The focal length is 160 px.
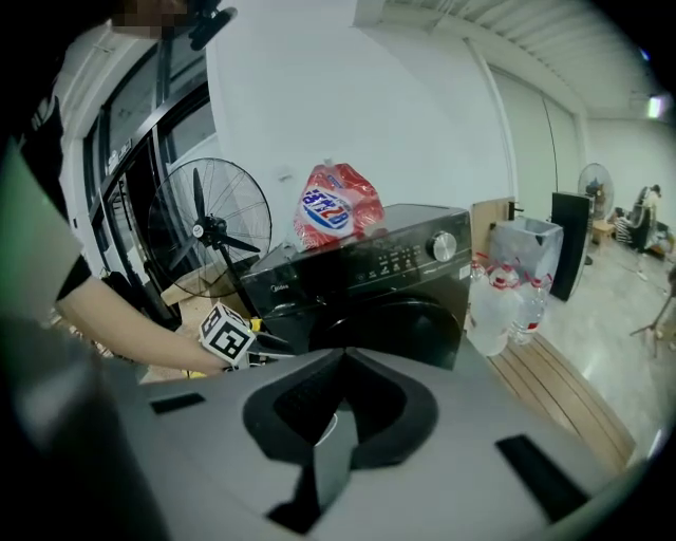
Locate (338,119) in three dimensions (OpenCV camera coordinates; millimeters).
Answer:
(-29, -967, 813)

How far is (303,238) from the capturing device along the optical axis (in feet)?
1.224

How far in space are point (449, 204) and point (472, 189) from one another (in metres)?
0.285

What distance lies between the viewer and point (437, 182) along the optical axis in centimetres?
99.6

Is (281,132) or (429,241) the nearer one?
(429,241)

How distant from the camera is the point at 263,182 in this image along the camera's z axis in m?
0.937

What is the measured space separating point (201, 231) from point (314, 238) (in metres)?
0.740

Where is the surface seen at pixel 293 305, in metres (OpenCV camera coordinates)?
(-0.125, 0.094, 0.387)

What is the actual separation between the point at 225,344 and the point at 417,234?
42.0 cm

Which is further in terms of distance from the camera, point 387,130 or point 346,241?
point 387,130

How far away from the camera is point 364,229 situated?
0.384 metres

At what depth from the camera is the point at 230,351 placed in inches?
8.56

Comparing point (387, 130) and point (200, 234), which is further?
point (387, 130)

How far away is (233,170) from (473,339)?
5.677 feet

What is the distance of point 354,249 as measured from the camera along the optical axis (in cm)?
32.7

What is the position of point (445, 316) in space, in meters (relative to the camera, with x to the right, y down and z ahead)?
(0.288, 0.134, 0.395)

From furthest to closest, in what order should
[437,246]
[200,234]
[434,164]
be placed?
[434,164] → [200,234] → [437,246]

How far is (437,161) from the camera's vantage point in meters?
0.936

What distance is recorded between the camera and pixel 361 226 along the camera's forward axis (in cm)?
39.0

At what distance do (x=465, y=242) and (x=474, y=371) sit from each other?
0.850m

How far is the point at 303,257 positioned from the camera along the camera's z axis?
0.341m

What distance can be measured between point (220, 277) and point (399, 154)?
168.9 centimetres

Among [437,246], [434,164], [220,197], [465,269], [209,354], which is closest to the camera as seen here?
[209,354]
